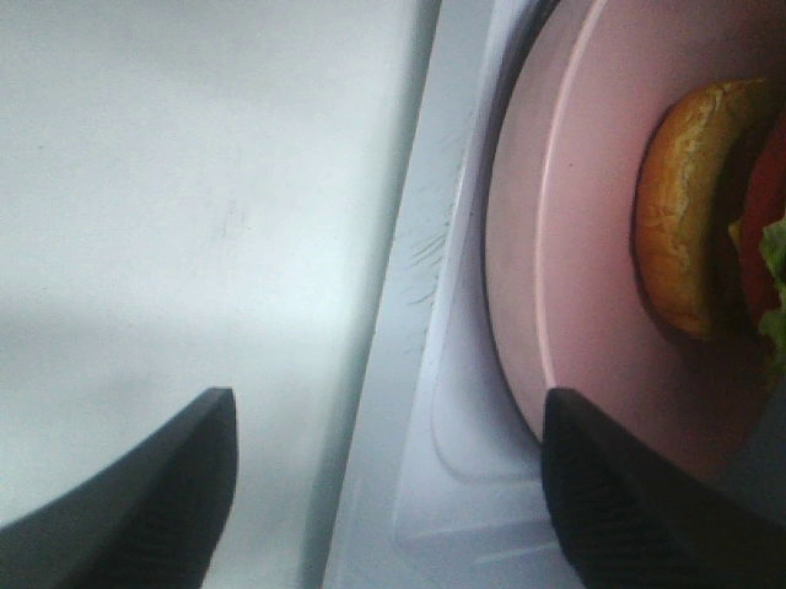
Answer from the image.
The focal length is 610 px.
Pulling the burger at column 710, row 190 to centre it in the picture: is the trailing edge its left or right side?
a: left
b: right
b
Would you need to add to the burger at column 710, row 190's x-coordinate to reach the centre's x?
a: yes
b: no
b
